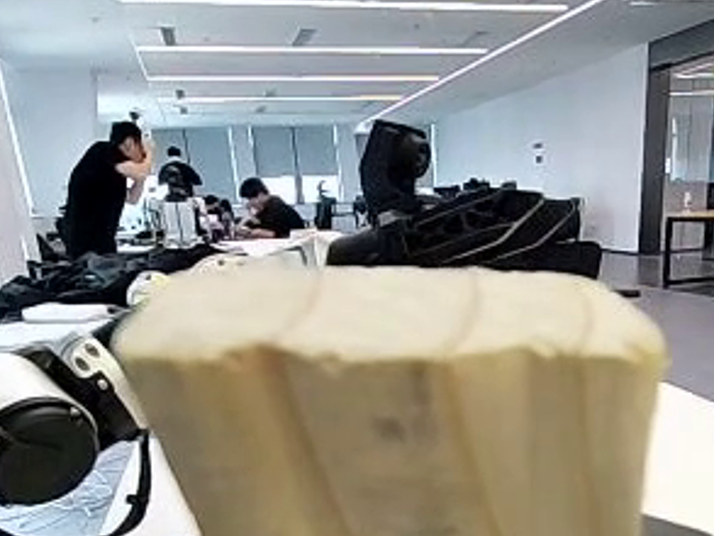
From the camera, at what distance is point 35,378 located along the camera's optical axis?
1.475 ft

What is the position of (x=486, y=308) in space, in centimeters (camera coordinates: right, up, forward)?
(1.2, -0.4, 6.8)

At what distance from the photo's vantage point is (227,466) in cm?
6.7

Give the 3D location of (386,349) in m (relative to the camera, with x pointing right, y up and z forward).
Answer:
(0.002, -0.007, 0.063)

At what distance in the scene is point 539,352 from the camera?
0.062 metres

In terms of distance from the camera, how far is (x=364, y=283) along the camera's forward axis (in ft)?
0.240

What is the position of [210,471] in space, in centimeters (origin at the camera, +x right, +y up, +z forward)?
(-1.4, -1.8, 6.8)

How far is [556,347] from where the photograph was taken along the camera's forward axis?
6.2 cm

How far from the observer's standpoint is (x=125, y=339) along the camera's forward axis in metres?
0.068

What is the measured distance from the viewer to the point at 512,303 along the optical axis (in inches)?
2.71

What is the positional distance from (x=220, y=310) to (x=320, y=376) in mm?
12

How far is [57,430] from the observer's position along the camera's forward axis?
1.405 ft

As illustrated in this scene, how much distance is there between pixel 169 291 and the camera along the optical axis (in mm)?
73
